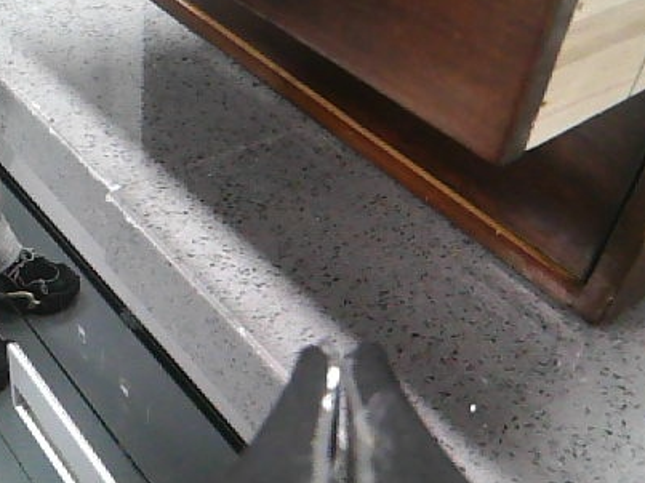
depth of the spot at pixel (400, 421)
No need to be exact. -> 9 cm from the camera.
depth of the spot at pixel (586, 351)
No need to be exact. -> 31 cm from the camera.
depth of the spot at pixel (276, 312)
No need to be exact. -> 30 cm from the camera.
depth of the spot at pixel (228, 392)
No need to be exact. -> 30 cm from the camera.
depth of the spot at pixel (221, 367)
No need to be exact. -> 30 cm from the camera.
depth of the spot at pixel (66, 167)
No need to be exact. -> 36 cm from the camera.
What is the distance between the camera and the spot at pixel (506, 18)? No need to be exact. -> 17 cm, roughly.
